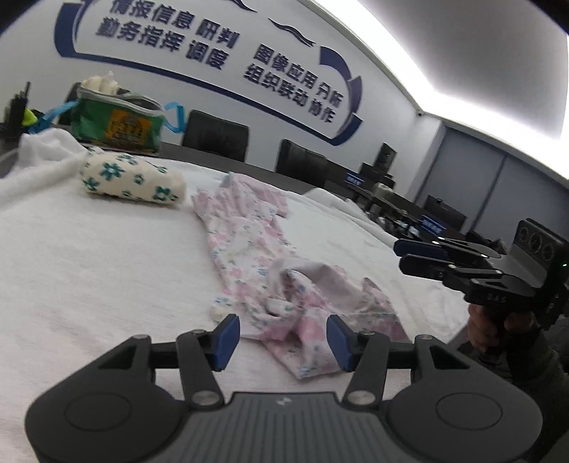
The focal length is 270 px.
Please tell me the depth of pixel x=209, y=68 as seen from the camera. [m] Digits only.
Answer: 2.02
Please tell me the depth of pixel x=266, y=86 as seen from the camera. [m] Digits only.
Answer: 2.42
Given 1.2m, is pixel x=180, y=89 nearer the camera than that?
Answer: no
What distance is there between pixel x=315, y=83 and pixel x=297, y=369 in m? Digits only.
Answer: 3.29
